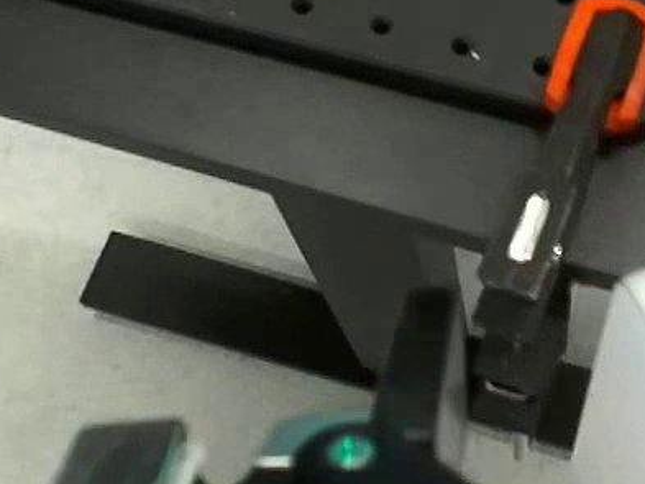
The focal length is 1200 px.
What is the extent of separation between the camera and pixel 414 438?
0.122 m

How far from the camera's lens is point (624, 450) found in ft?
0.945

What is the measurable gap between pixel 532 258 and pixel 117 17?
16.6 centimetres

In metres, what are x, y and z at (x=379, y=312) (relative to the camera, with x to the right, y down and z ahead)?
(0.037, 0.044, 0.770)

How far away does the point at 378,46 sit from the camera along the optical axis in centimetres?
37.0

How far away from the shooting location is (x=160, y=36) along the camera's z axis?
39.4 cm

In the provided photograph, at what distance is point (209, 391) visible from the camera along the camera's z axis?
3.728ft

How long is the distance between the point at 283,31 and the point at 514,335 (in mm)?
122

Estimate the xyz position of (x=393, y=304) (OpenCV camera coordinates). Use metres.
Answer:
(0.043, 0.038, 0.738)

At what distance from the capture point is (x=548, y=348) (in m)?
0.354

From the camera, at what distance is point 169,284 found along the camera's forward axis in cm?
115.9

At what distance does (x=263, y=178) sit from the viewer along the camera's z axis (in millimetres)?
378

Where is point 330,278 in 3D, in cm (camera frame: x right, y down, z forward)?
(0.6, 2.1, 72.7)

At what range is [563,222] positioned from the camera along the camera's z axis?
0.312 m

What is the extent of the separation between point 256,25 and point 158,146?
0.048 m
